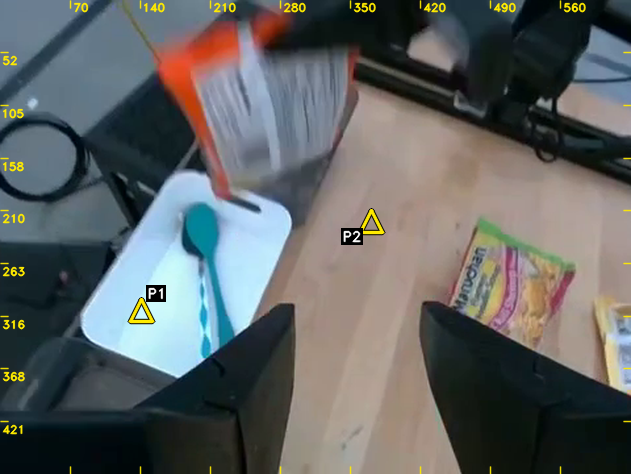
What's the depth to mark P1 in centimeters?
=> about 45.2 cm
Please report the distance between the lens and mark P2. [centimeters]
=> about 54.9 cm
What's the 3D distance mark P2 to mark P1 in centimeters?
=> about 29.2 cm
